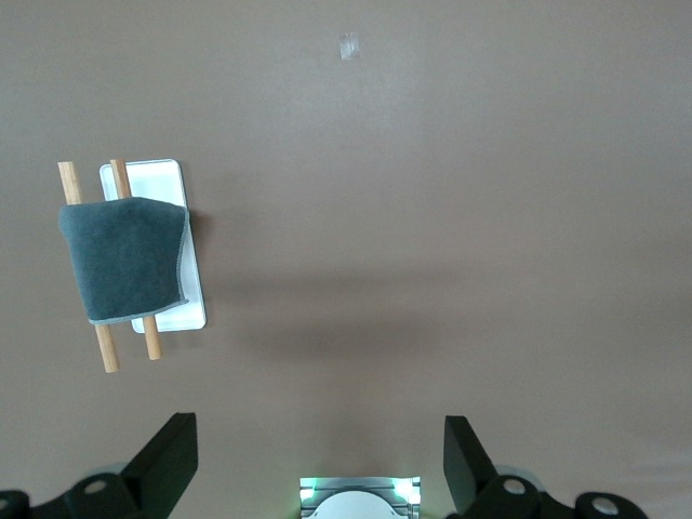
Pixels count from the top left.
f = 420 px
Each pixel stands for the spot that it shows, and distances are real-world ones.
Query: If I drew a straight line from point x=7, y=188 to point x=511, y=404, how long would it be?
Result: 0.799 m.
Query: Estimate the real-world distance between point x=68, y=411 and point x=330, y=498.
Result: 0.436 m.
Query: What distance separates point x=659, y=208 from the camera?
Result: 0.578 m.
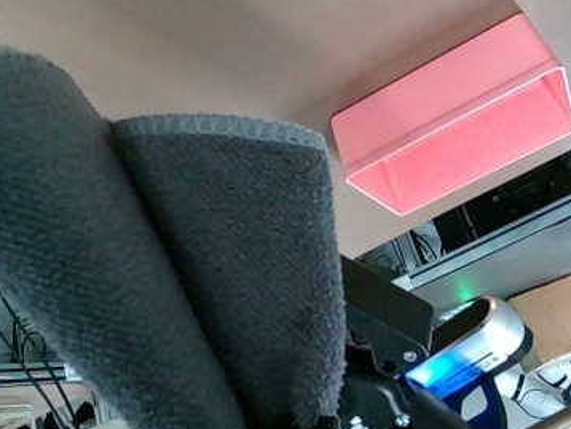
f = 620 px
Query: If I drew a straight line from point x=346, y=134 to point x=326, y=286, how long would it be?
Result: 0.721 m.
Query: Estimate the real-world distance between point x=262, y=246 and point x=439, y=8.
Result: 0.668 m.
Query: What distance separates point x=326, y=286 from the camera?
Result: 0.156 m.
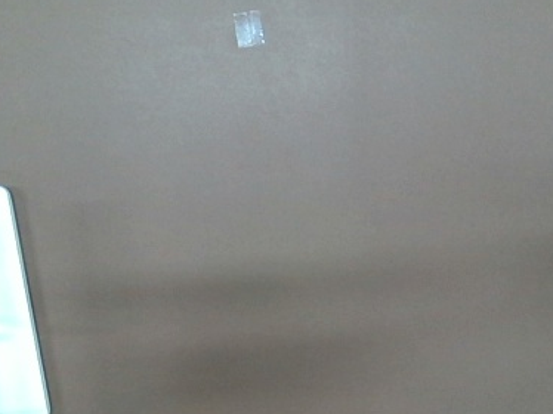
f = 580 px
Query: If I drew a straight line from point x=215, y=305 to point x=61, y=61, how long would it be?
Result: 0.271 m.
Query: Estimate the real-world distance between point x=206, y=160 and point x=101, y=343.
Result: 0.213 m.
Query: What distance separates point x=206, y=160 from the camera?
Result: 0.555 m.
